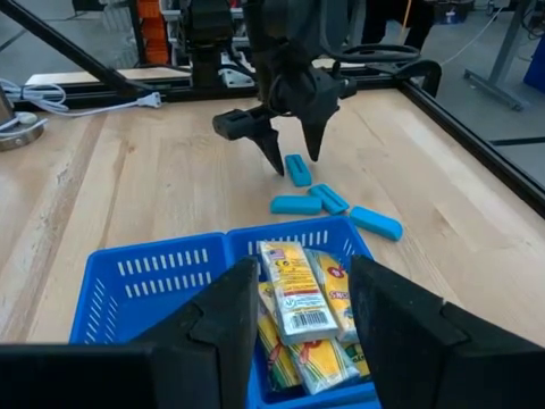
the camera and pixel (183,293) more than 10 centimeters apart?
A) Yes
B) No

A) Yes

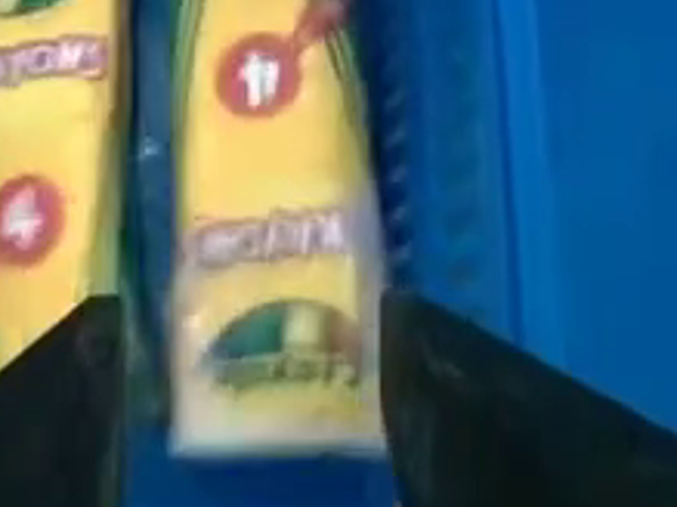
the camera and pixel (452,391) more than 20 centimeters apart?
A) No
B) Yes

A) No

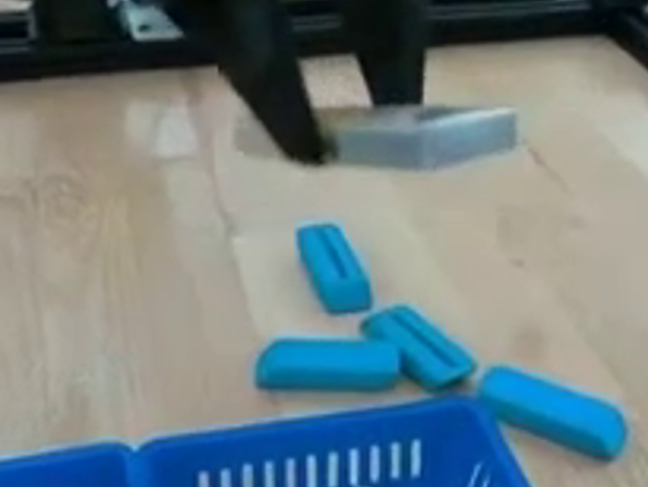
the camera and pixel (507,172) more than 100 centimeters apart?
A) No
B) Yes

A) No

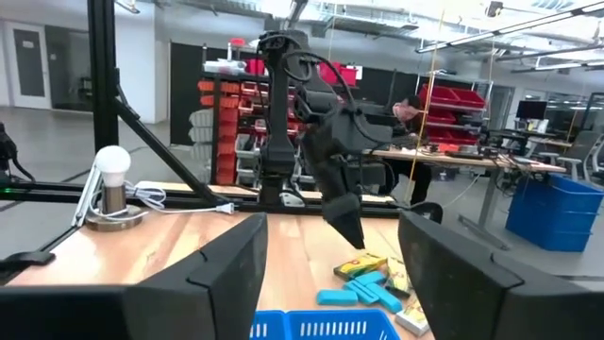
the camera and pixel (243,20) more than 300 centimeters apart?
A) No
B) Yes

B) Yes

